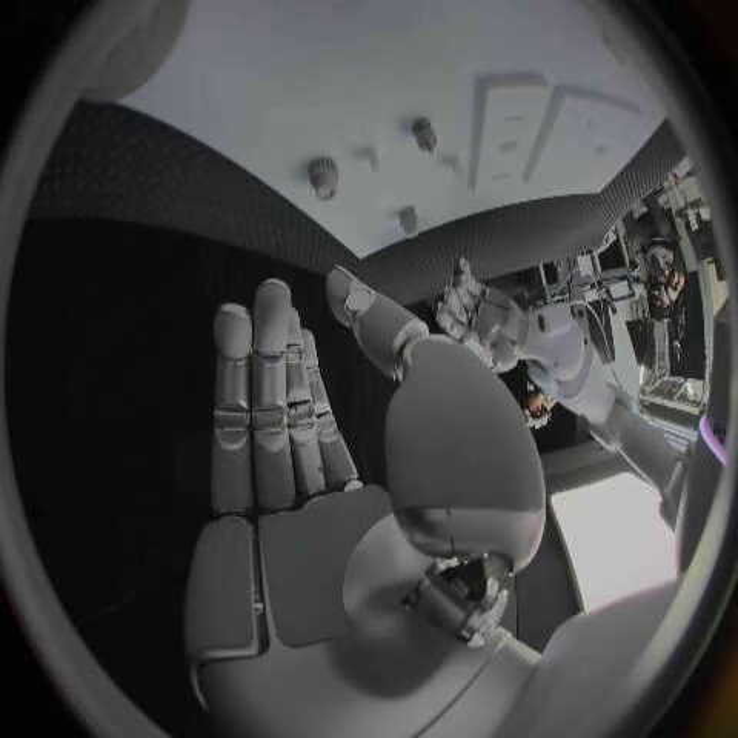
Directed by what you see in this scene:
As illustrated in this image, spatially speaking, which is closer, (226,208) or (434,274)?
(226,208)

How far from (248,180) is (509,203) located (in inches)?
11.78

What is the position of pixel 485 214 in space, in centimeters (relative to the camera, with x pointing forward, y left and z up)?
(23.1, -17.2, 17.3)

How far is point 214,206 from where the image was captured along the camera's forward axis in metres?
0.13

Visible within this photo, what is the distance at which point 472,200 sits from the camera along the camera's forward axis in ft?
0.64

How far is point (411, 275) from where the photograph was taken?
1.478 feet

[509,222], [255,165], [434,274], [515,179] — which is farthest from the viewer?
[434,274]

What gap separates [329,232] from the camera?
22.6cm

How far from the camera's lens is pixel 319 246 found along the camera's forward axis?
0.823ft

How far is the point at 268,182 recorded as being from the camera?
12.8cm

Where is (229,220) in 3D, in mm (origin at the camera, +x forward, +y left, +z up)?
(151, 125, 111)

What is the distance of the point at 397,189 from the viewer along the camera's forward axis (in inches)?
6.80

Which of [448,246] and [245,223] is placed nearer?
[245,223]

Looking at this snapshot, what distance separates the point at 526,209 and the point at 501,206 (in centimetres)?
5.5

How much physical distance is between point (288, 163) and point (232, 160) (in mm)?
41

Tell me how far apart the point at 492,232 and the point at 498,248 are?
0.10 meters

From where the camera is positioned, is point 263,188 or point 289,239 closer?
point 263,188

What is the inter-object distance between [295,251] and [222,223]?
106mm

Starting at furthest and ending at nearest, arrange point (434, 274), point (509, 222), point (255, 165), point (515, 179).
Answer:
1. point (434, 274)
2. point (509, 222)
3. point (515, 179)
4. point (255, 165)

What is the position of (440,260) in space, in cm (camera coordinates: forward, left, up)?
(38.8, -16.1, 17.8)

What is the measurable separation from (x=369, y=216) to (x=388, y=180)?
52 millimetres

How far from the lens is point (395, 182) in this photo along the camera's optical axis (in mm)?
162

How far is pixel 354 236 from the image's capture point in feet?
0.79
